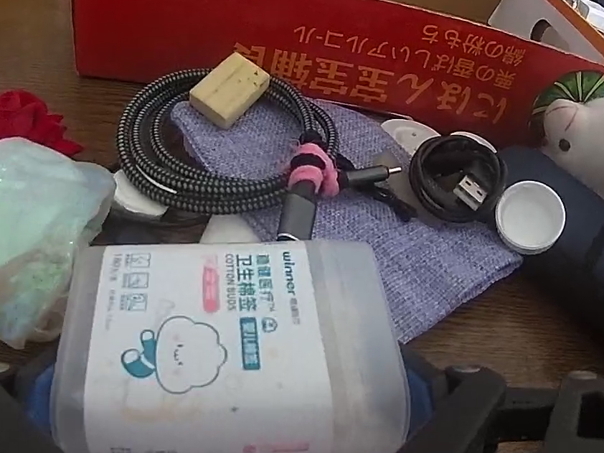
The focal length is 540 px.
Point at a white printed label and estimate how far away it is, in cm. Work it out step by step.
Pixel: (206, 383)
Edge pixels: (88, 366), (326, 362)
Apparent size = sqrt((326 - 88)^2 + (366 - 362)^2) = 238 px
Real size ≈ 5.3 cm
Depth = focal length * real size / apparent size = 540 * 5.3 / 238 = 12.0 cm
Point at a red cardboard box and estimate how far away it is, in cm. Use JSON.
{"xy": [377, 19], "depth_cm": 24.3}
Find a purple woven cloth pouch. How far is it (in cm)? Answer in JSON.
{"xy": [433, 269], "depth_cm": 18.7}
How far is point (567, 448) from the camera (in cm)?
6.1
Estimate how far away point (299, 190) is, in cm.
18.4
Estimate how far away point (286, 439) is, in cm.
10.6
